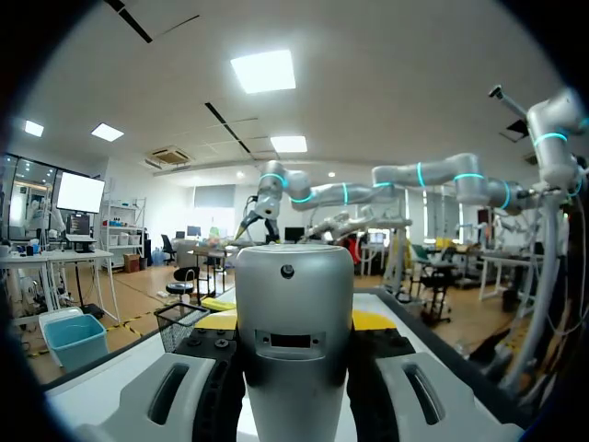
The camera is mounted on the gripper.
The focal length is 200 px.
From the viewpoint of this photo, the spot at pixel (309, 96) is 6.5 ft away.
The probe at (294, 332) lies at roughly 0.2 ft from the camera.
The spot at pixel (154, 337) is at a depth of 0.9 ft.
Of the spot at pixel (149, 187) and the spot at pixel (156, 274), the camera is farther from the spot at pixel (149, 187).
Along the camera's viewing axis, the spot at pixel (429, 136) is 7.9 ft out.
Relative to the camera, the spot at pixel (367, 180) sits at a depth of 15.9 ft.
Measured from the camera, the spot at pixel (226, 157) is 12.7 ft away.
